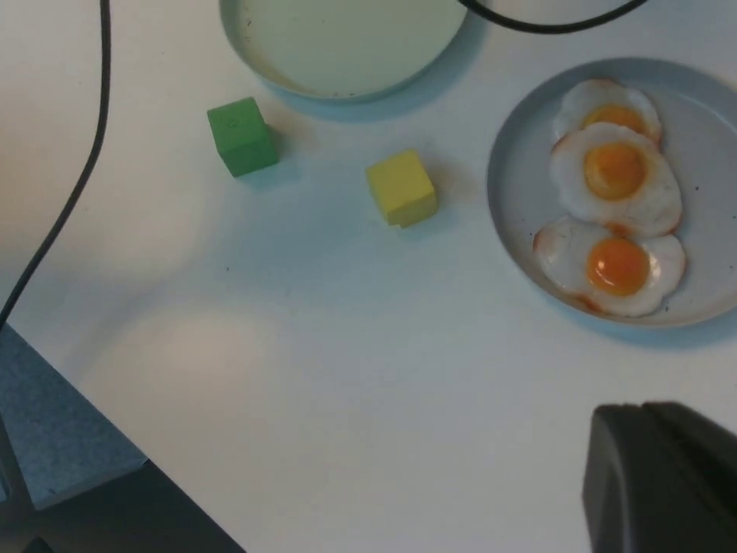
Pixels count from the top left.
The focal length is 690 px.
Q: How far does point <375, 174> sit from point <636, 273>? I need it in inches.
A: 7 in
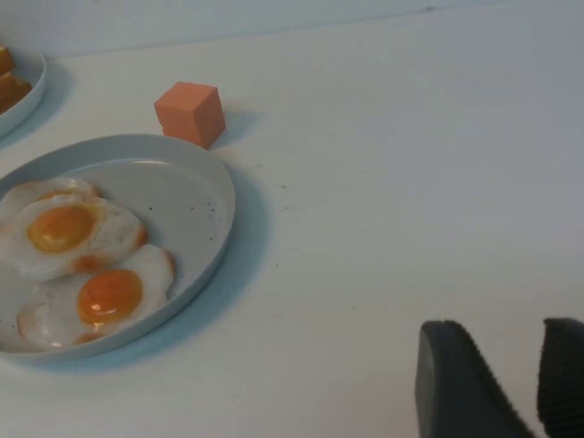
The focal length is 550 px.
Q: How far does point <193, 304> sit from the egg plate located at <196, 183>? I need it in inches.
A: 4 in
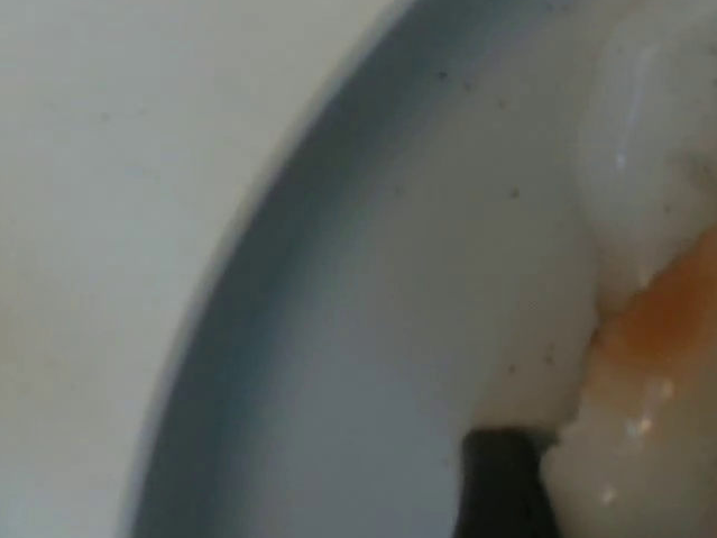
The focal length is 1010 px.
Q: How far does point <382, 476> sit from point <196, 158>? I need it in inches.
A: 2 in
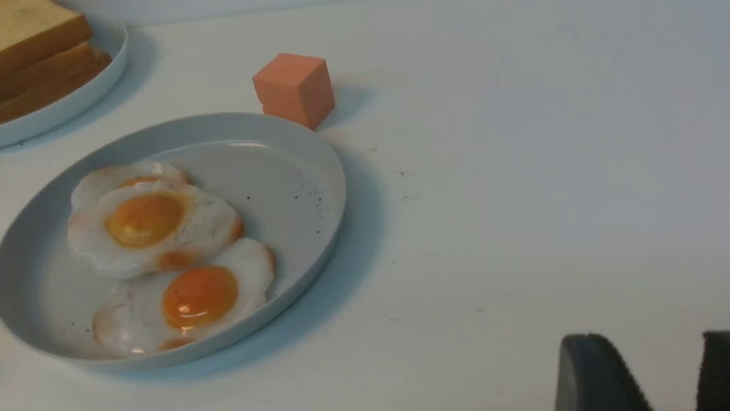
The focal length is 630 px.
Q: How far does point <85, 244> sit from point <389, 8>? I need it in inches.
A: 14 in
